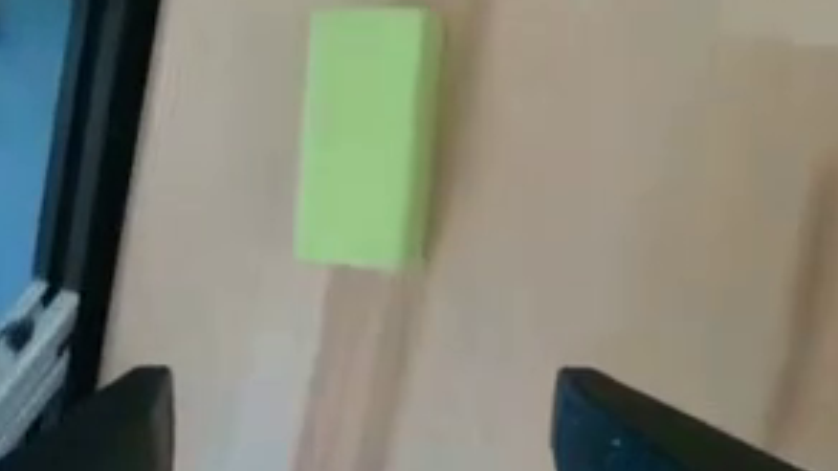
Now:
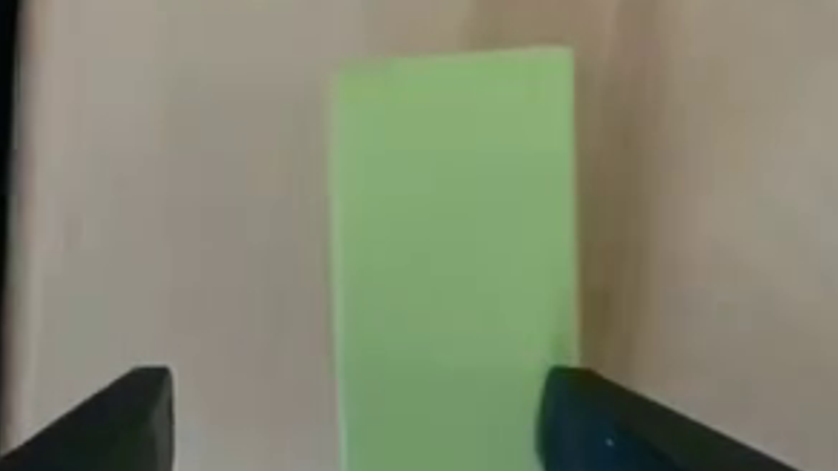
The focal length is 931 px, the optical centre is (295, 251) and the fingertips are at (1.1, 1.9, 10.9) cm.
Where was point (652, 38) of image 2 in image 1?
[485, 6]
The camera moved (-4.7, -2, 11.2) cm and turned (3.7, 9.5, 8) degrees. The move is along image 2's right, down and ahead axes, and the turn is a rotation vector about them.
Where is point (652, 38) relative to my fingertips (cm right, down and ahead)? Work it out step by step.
Same point in image 1: (485, 6)
Lens distortion: small
Corrected for the turn = (485, 6) rotated by (-3.7, -9.5, -8) degrees = (296, 60)
Shift in x = 296 - 652 = -356 px
Pixels from centre = 296 - 295 = 1 px
Depth = (focal length * move right - pixels from centre * move ahead) / shift = (931 * (-4.7) - 1 * 11.2) / (-356) = (-4375.7 - 11.2) / (-356) = -4386.9 / (-356) = 12.3 cm
Right of the camera = (x - centre x) * depth / focal length = (652 - 295) * 12.3 / 931 = 4.7 cm
Down from the camera = (y - centre y) * depth / focal length = (38 - 251) * 12.3 / 931 = -2.8 cm
From the fingertips = (right, down, depth) - fingertips = (4.7, -2.8, 12.3) - (1.1, 1.9, 10.9) = (3.6, -4.7, 1.4) cm
Between the fingers? no
